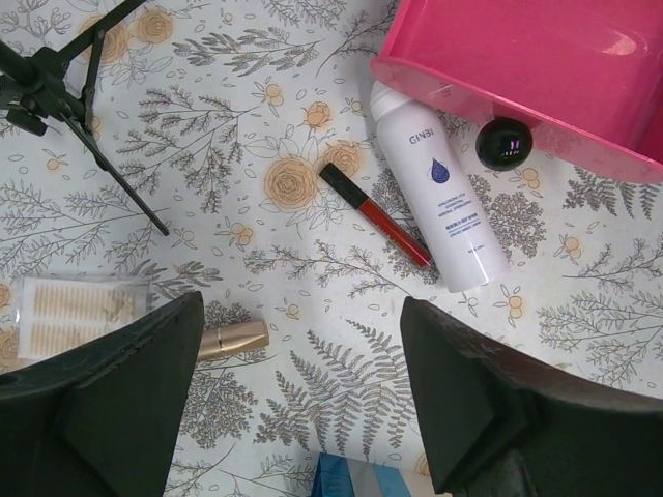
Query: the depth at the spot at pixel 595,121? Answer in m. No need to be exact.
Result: 0.28 m.
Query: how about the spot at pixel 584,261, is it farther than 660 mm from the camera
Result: No.
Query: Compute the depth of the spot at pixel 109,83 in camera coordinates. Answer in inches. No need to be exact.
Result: 13 in.
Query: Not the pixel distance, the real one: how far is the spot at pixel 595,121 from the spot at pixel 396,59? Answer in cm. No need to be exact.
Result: 13 cm.
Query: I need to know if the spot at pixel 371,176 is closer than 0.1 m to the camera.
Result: No.
